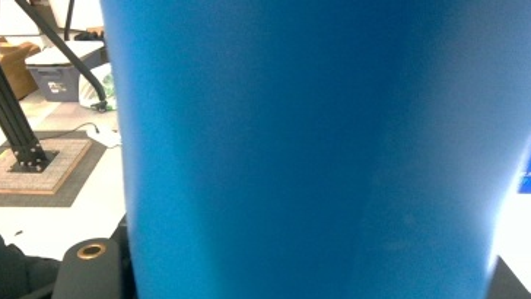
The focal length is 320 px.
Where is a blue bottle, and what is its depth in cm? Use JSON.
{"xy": [327, 118], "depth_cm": 4.0}
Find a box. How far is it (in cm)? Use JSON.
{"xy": [56, 73], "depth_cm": 200.4}
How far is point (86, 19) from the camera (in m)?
2.944
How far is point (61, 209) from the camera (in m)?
1.283
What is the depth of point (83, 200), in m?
1.320
